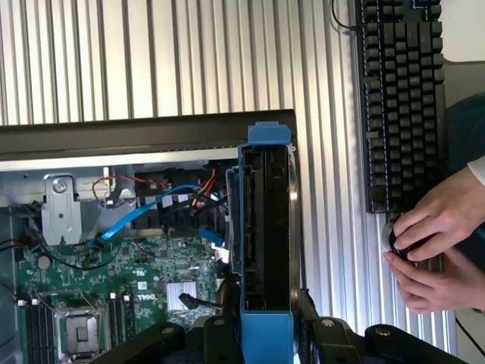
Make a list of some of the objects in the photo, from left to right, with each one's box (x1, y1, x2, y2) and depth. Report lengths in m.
- open desktop computer case: [0, 110, 302, 363], 0.448 m
- green motherboard: [17, 236, 217, 363], 0.455 m
- silver metal bracket: [42, 176, 82, 246], 0.371 m
- black keyboard: [357, 0, 445, 213], 0.449 m

